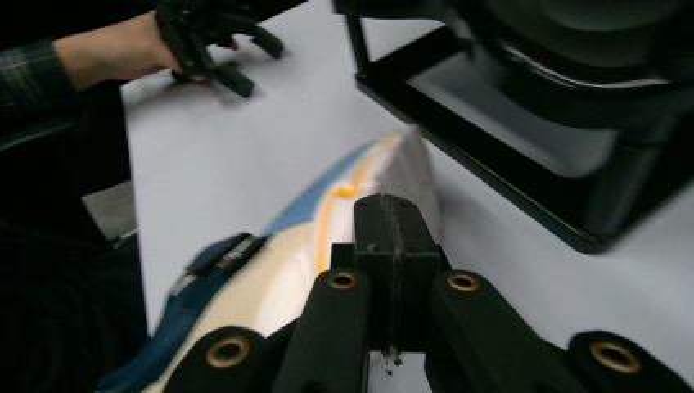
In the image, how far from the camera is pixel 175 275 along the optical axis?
0.849ft

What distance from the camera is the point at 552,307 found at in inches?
7.30

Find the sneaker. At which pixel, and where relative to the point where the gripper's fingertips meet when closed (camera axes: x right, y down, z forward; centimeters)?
(283, 266), offset (-2.8, 1.5, -0.2)

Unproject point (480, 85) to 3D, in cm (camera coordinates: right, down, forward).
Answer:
(11.9, -9.8, 31.6)

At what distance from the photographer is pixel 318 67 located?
1.352ft

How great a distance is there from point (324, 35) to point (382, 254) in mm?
448

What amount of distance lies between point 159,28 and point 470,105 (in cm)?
33.3

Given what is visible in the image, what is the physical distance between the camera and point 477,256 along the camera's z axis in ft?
0.70

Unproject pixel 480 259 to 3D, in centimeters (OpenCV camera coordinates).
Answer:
(8.0, 3.8, 21.1)

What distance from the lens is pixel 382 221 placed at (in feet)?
0.29

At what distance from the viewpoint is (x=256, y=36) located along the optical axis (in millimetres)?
442

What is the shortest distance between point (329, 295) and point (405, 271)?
0.70 inches

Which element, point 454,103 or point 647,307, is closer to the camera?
point 647,307

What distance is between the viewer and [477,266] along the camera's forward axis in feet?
0.69

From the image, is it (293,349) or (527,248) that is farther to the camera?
(527,248)

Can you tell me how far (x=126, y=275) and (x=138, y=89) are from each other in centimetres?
28.6

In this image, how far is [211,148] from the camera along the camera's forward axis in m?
0.36

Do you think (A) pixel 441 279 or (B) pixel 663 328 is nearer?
(A) pixel 441 279
